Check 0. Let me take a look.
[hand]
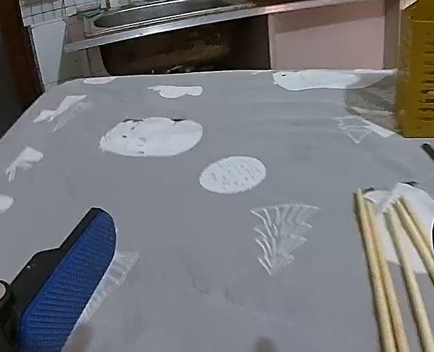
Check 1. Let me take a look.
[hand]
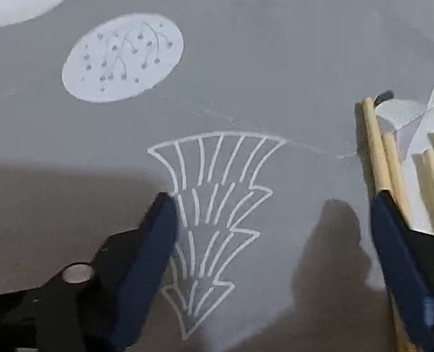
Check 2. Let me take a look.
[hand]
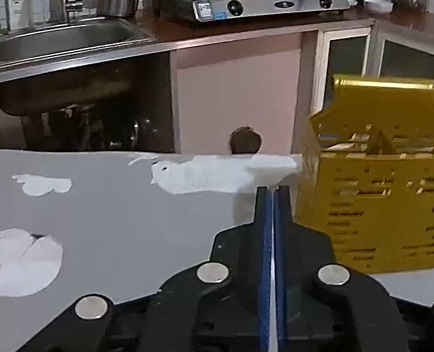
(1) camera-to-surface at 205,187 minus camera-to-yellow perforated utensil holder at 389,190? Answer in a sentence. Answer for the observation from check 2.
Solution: The additional distance from the camera to the surface at 205,187, beyond the yellow perforated utensil holder at 389,190, is 16.3 centimetres.
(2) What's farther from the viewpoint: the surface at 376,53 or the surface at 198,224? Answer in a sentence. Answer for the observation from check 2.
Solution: Of the surface at 376,53 and the surface at 198,224, the one with the larger depth is the surface at 376,53.
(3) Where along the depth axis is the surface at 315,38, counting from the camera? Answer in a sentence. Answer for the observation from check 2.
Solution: The picture puts the surface at 315,38 at a depth of 130.3 centimetres.
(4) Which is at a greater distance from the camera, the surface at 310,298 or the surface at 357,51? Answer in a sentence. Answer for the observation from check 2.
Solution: Of the surface at 310,298 and the surface at 357,51, the one farther from the camera is the surface at 357,51.
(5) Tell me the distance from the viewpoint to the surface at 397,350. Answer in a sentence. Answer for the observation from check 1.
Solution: From where the picture was taken, the surface at 397,350 is about 11.0 centimetres away.
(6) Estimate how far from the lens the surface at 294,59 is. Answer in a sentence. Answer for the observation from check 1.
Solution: Along the camera's viewing axis, the surface at 294,59 is 16.9 centimetres out.
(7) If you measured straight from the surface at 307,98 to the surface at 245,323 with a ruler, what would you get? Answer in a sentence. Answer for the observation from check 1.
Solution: distance from the surface at 307,98 to the surface at 245,323 is roughly 9.5 centimetres
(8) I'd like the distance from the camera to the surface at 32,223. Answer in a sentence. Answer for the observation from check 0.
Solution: The picture puts the surface at 32,223 at a depth of 31.8 centimetres.
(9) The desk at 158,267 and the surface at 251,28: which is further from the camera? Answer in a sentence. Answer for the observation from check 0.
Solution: Of the desk at 158,267 and the surface at 251,28, the one sitting further away is the surface at 251,28.
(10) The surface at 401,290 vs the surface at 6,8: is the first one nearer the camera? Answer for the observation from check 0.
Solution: Yes
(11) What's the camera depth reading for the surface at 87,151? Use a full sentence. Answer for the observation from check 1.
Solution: The distance from the camera to the surface at 87,151 comes out to 15.4 centimetres.
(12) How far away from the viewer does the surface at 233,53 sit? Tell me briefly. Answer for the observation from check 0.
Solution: The depth of the surface at 233,53 is 130.1 centimetres.
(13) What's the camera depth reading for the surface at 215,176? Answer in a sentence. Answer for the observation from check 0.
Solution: As far as I can tell, the surface at 215,176 is 36.5 centimetres from the camera.
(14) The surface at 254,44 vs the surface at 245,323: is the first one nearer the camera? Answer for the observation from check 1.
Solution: No
